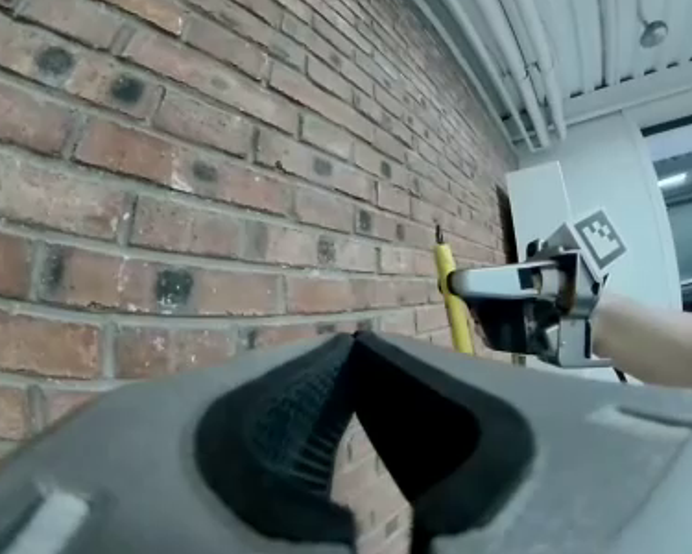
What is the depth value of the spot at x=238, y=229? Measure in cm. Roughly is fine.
29cm.
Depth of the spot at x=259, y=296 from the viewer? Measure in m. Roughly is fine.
0.31m.
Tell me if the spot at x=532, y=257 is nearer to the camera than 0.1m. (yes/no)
No.
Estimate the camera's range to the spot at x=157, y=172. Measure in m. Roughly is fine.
0.23m.
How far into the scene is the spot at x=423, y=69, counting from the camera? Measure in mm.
713mm.
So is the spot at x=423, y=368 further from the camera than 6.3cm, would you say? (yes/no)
Yes.
